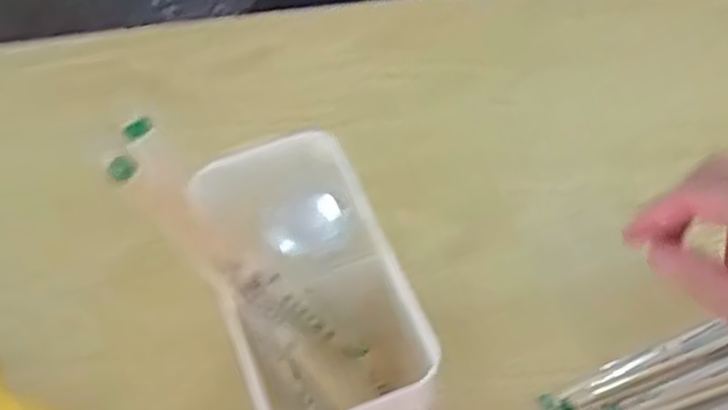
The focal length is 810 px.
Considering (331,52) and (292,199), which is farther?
(331,52)

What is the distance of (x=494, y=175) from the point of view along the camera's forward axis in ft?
1.910

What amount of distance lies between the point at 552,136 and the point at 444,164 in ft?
0.264

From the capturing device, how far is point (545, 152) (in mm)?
580

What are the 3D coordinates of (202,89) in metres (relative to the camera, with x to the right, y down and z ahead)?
(-0.112, -0.081, 0.580)

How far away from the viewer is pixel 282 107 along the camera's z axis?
589 millimetres

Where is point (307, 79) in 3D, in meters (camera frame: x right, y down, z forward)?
(-0.040, -0.091, 0.601)

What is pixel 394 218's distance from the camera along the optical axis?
57.3 cm

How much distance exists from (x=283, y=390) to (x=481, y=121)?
0.297 metres

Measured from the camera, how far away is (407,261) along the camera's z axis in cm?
55.7

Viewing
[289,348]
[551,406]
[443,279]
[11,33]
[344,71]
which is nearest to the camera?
[289,348]

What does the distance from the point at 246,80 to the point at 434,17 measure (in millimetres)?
148

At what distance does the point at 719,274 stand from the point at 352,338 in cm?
17.2

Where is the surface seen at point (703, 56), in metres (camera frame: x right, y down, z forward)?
(0.262, -0.115, 0.617)

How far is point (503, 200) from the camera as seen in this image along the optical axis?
22.62 inches

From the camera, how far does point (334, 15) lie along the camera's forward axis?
612 millimetres

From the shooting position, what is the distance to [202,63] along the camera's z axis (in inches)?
23.06

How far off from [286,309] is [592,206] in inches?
10.96

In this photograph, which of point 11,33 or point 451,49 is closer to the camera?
point 451,49

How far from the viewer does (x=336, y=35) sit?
0.611 metres

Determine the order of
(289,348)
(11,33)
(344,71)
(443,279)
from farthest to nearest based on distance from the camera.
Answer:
1. (11,33)
2. (344,71)
3. (443,279)
4. (289,348)

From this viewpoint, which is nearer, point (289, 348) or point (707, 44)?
point (289, 348)

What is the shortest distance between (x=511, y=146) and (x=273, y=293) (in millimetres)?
285
